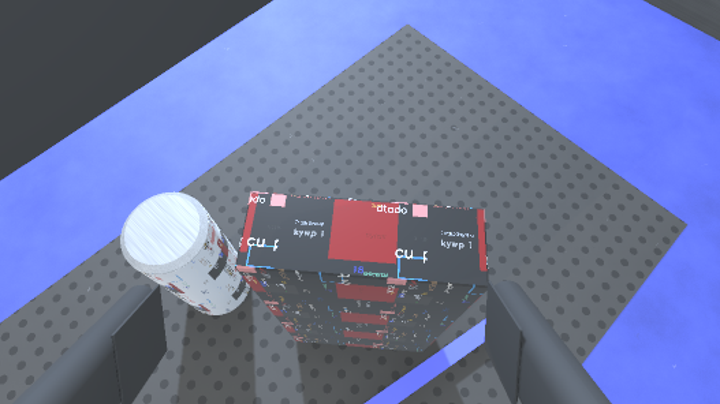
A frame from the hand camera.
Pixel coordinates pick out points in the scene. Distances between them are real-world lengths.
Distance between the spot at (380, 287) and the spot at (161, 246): 15cm
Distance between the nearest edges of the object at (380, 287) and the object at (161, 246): 4cm
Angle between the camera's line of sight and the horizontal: 66 deg
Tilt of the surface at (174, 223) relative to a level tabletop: 0 deg
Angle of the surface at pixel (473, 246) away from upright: 90 deg
